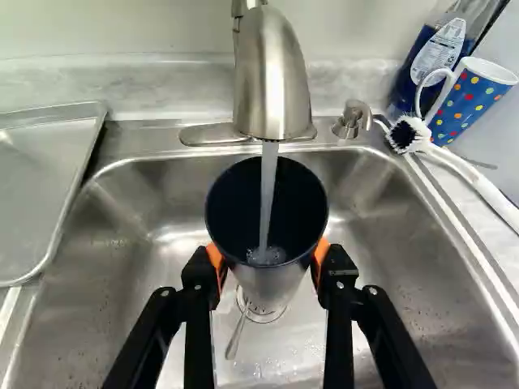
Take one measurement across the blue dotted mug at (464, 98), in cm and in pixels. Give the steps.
True size: about 10.6 cm
Endpoints: (438, 69), (480, 116)
Size in pixels = sqrt((480 - 438)^2 + (116 - 69)^2) = 63 px
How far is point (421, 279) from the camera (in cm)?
32.9
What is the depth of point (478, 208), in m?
0.313
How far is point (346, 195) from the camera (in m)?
0.458
